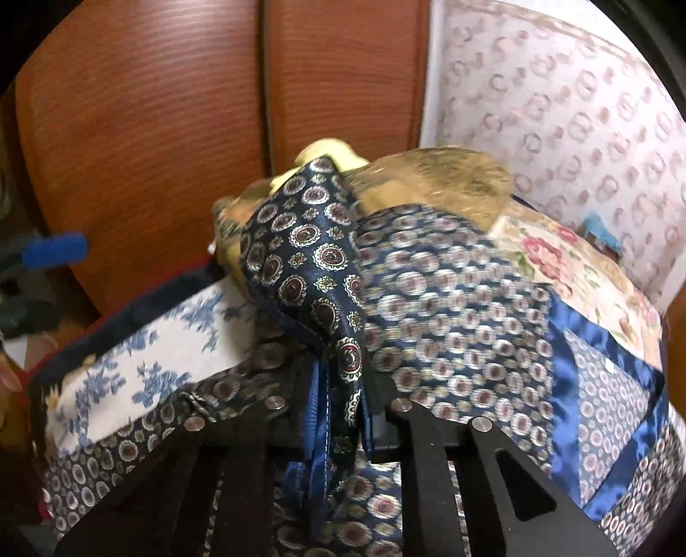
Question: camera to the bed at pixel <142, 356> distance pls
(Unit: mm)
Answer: 181 mm

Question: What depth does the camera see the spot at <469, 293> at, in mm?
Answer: 173 mm

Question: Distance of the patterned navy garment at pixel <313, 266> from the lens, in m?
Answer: 0.104 m

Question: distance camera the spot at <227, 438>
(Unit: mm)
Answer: 61 mm

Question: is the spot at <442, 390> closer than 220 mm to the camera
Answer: yes

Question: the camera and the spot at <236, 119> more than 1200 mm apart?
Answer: no

